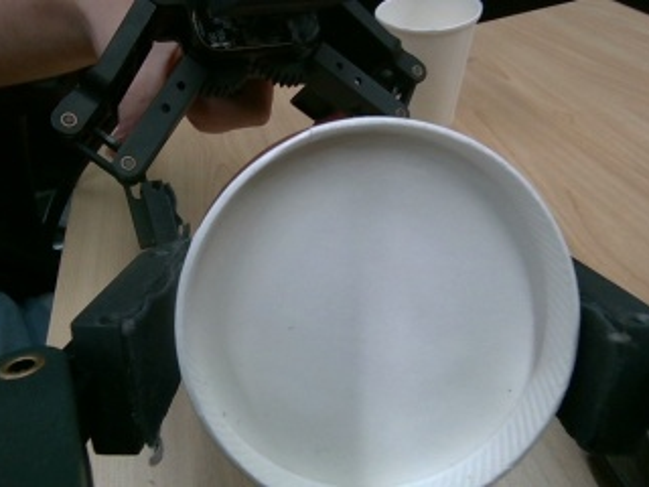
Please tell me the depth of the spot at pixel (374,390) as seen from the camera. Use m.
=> 0.078 meters
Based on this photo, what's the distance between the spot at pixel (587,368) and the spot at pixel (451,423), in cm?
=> 2.4 centimeters
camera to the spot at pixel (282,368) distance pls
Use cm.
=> 7.7 centimeters
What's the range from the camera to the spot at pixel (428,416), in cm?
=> 7.7 centimeters
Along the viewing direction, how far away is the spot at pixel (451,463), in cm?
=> 7.4 centimeters
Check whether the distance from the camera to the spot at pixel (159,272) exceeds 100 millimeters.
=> no
